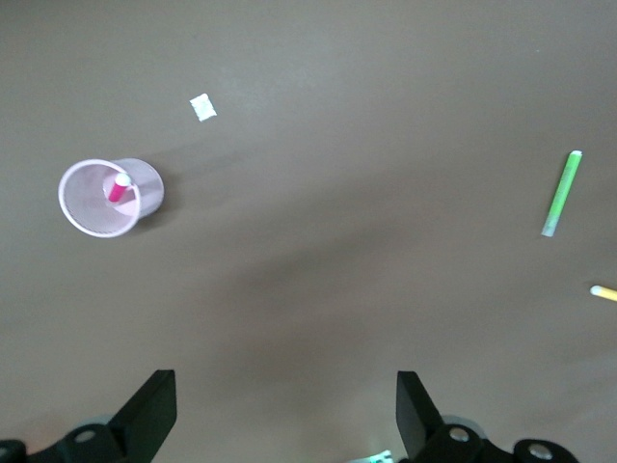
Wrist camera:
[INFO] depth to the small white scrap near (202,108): 49.7 centimetres.
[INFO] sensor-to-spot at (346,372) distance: 61.9 centimetres.
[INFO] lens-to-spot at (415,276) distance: 58.3 centimetres.
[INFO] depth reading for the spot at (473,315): 60.9 centimetres.
